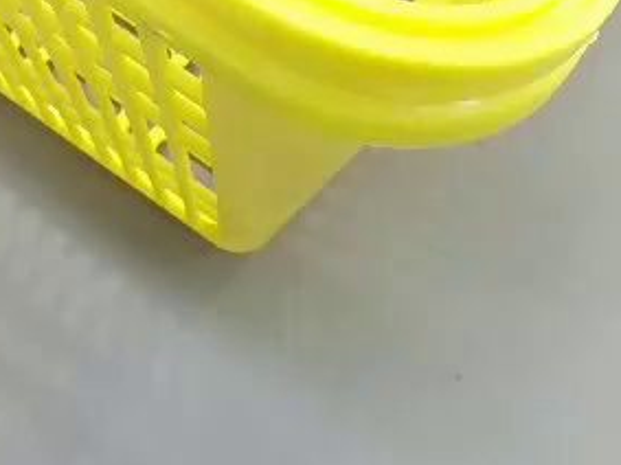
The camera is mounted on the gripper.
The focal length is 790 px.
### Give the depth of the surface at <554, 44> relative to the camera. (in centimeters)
About 7.7 centimeters.

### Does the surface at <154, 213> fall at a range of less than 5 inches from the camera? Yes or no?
No.

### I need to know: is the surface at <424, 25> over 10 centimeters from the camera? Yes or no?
No.

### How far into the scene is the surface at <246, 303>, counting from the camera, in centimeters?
About 26.1 centimeters.

